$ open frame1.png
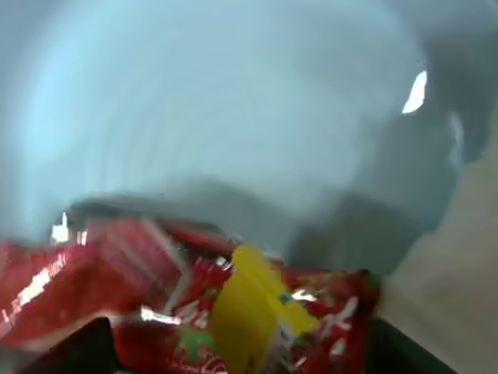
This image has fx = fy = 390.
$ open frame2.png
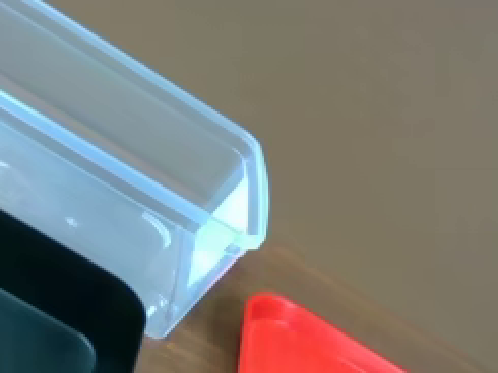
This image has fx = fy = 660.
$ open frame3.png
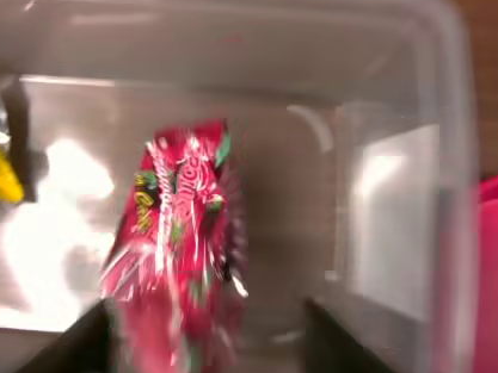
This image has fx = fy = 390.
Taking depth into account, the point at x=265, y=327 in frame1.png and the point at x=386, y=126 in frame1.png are 0.089 metres apart.
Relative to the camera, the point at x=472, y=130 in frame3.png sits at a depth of 0.259 metres.
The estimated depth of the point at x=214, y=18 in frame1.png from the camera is 0.130 metres.
